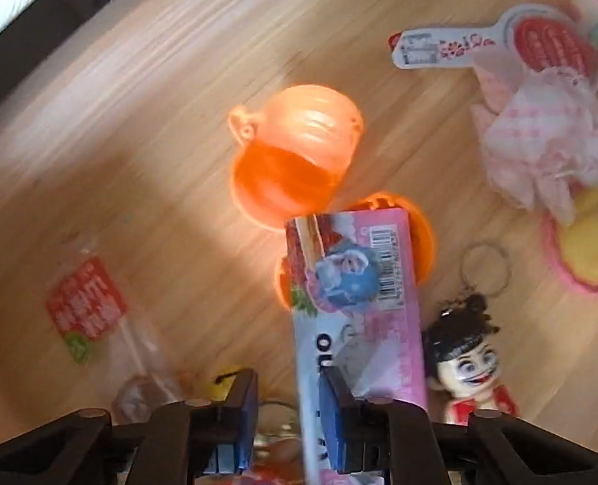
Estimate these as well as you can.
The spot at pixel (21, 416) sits 0.163 m from the camera.
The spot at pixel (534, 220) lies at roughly 0.188 m from the camera.
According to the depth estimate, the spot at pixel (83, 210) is 0.179 m from the camera.
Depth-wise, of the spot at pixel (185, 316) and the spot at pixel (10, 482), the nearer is the spot at pixel (10, 482).
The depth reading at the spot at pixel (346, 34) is 0.199 m.
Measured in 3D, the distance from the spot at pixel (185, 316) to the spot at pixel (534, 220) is 0.146 m.
